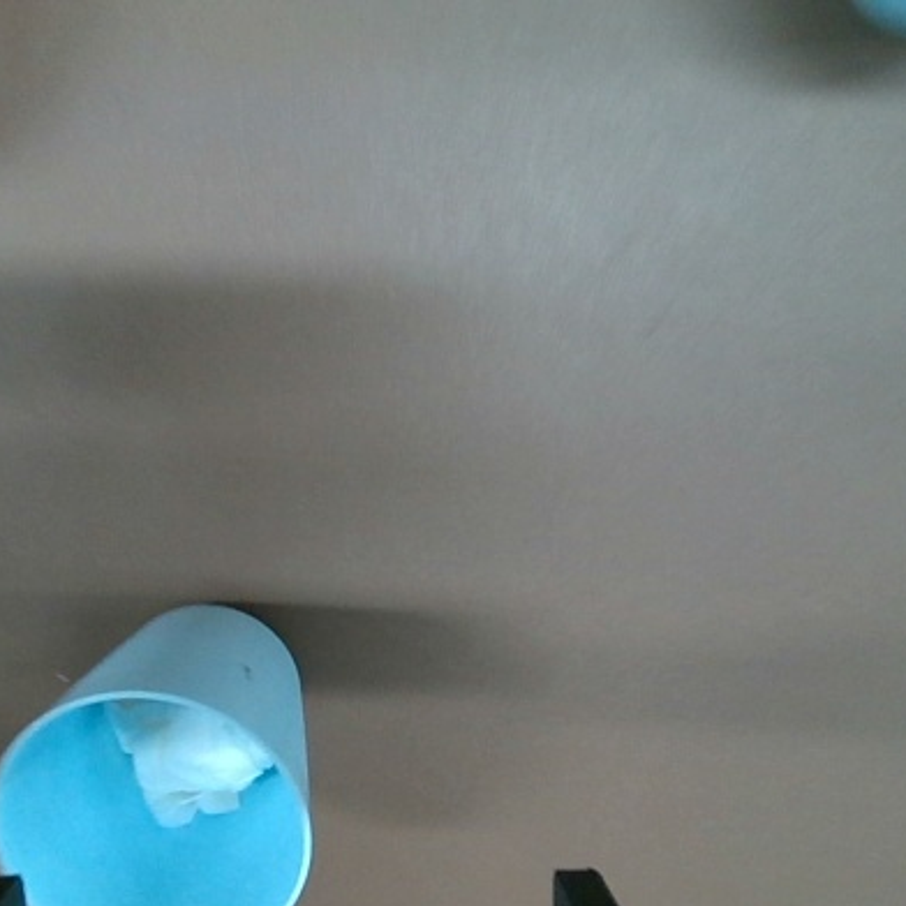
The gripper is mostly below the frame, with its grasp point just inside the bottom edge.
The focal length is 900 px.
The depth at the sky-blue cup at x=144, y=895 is 9.6 inches.
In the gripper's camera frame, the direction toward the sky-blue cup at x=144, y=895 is down.
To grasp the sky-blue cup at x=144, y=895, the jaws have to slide left.
